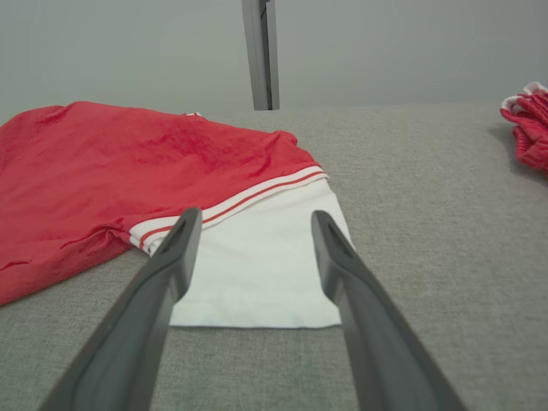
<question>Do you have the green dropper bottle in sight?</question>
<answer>No.</answer>
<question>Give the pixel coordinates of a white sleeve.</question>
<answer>255,268</answer>
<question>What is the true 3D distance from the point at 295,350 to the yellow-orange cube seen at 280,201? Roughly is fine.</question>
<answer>I don't see the yellow-orange cube anywhere in the frame.</answer>
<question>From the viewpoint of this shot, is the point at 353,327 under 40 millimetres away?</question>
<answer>No.</answer>
